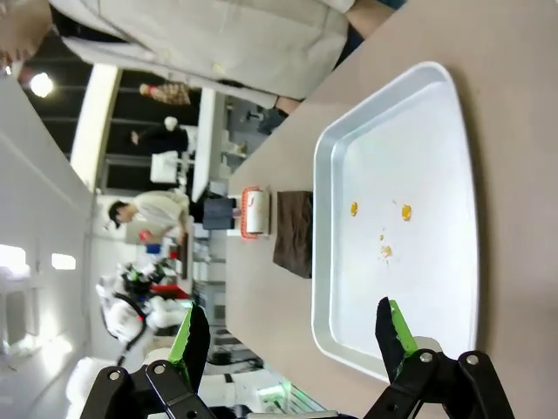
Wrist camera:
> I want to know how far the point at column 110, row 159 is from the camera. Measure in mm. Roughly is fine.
approximately 5130 mm
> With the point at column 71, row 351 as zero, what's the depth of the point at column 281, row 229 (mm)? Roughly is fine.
approximately -2979 mm
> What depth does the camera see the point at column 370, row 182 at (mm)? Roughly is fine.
approximately 432 mm
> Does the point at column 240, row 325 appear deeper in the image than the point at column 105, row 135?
no
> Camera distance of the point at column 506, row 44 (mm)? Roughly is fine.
approximately 218 mm
